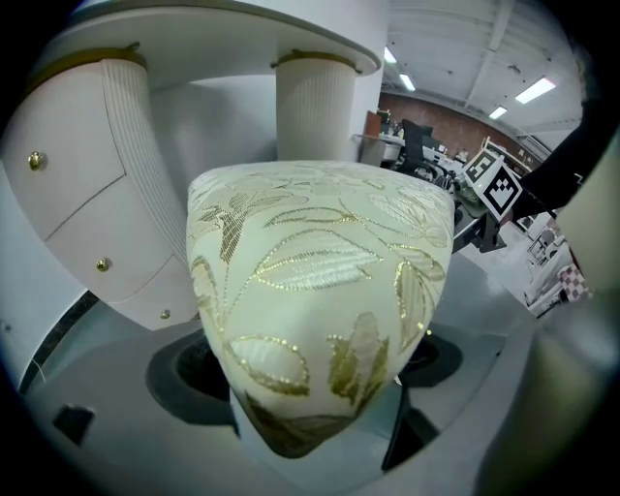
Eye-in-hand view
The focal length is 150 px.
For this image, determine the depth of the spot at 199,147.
40.6 centimeters
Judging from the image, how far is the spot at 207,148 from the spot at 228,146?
8.6 centimeters
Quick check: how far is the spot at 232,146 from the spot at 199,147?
13.7 centimeters
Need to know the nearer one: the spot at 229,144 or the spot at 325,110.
the spot at 325,110
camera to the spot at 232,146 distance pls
50.0 centimeters
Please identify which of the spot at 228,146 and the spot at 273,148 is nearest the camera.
the spot at 228,146
